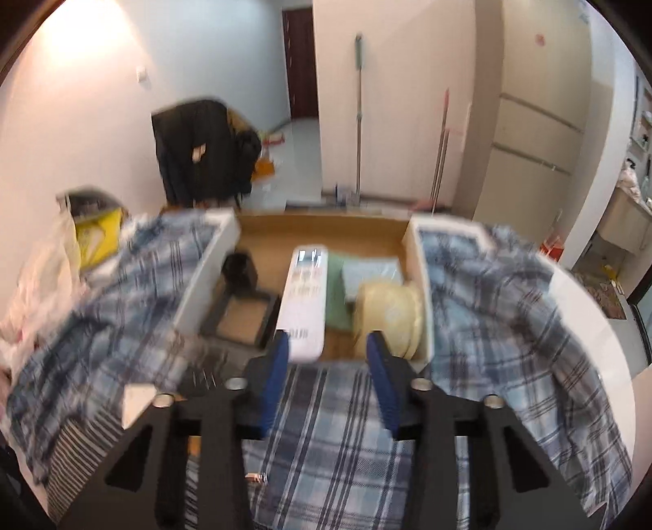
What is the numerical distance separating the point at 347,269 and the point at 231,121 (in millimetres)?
1333

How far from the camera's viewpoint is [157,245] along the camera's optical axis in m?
0.337

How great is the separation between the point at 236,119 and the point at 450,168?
133.2cm

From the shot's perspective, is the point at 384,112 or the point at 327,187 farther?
the point at 327,187

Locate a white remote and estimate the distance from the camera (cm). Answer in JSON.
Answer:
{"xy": [306, 294], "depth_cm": 25.0}

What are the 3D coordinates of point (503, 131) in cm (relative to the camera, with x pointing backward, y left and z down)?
(-75.7, -77.8, -61.7)

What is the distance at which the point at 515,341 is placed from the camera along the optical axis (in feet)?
0.714

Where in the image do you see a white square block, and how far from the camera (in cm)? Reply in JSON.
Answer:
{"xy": [136, 401], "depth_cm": 16.9}

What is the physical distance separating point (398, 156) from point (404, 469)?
160.7 cm

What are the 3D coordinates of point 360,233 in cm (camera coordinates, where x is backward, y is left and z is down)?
(-31.9, -4.6, -4.9)

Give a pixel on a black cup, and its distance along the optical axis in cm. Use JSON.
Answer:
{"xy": [241, 269], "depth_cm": 25.5}

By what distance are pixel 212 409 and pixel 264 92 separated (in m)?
3.785

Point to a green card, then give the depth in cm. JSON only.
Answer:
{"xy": [335, 294], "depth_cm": 26.5}

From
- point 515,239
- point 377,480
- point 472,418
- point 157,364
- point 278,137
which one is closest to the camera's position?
point 472,418

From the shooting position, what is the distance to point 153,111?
4.199 ft

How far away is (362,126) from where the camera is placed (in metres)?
1.352

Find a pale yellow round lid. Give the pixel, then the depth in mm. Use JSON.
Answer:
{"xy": [387, 313], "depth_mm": 180}

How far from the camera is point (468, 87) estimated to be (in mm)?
969

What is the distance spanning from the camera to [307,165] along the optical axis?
2.274m

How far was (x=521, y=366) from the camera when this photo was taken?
196 mm

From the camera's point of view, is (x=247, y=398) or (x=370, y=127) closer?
(x=247, y=398)

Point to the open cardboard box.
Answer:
[415, 285]

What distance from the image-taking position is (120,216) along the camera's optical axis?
0.396m
